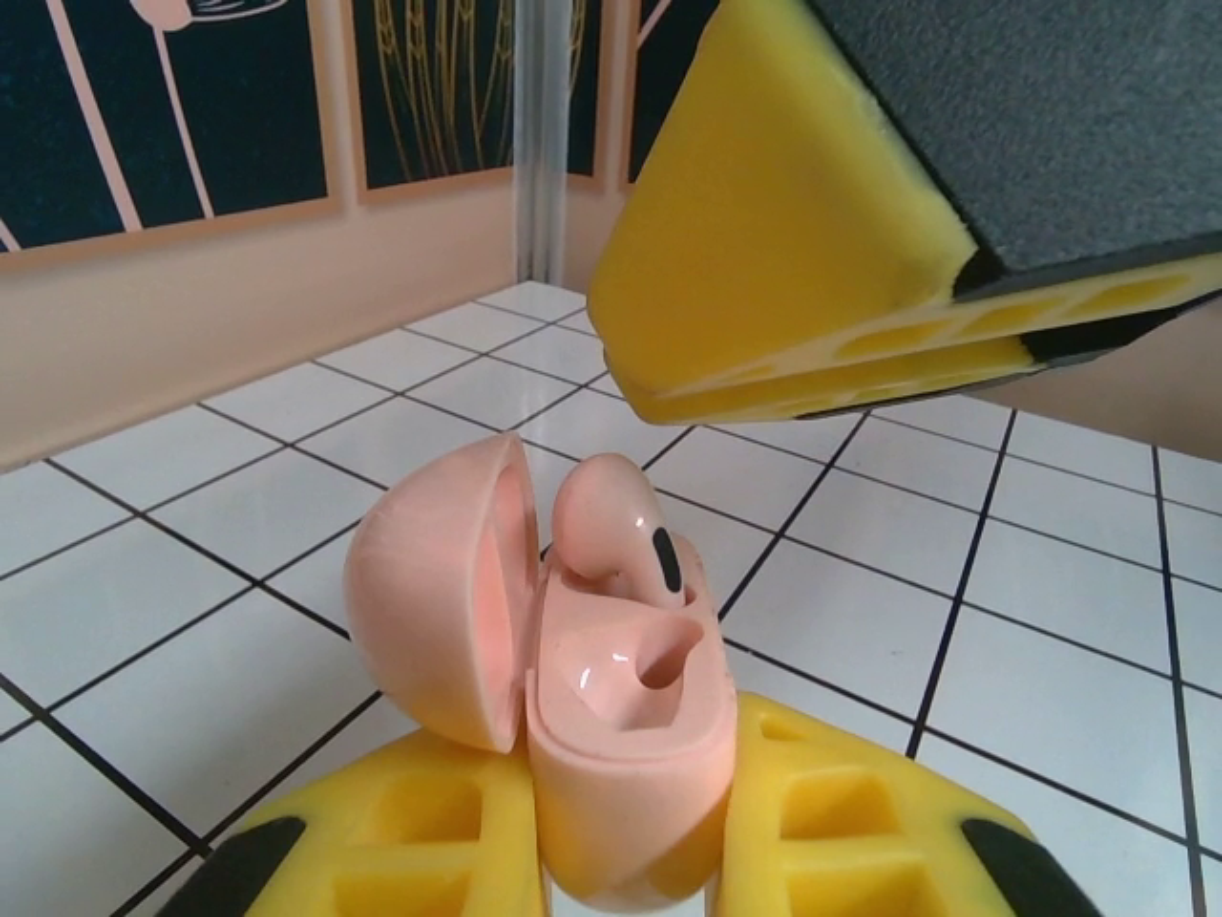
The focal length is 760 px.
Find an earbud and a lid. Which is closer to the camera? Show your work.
Earbud: pixel (608, 530), depth ≈ 8.6 cm
Lid: pixel (443, 554), depth ≈ 6.6 cm
Compare the depths: 6.6 < 8.6
Closer to the camera: lid
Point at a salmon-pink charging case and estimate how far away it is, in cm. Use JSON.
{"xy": [472, 639], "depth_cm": 6.3}
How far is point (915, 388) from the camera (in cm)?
12.2
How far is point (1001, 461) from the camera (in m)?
0.539
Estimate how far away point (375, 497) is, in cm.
44.5
